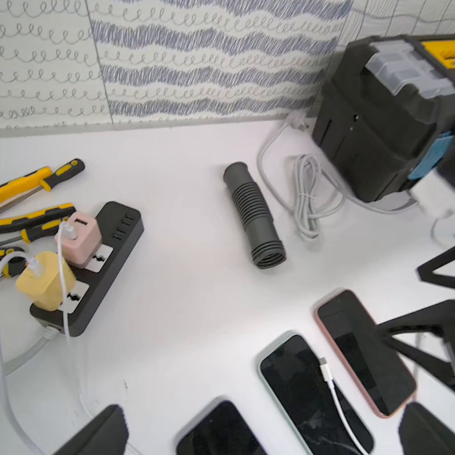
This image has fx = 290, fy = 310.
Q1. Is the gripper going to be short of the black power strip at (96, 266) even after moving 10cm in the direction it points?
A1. Yes.

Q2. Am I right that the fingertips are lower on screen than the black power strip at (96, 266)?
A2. Yes.

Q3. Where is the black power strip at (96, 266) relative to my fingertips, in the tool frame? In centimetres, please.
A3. Left 19.4cm, down 7.8cm, forward 23.5cm.

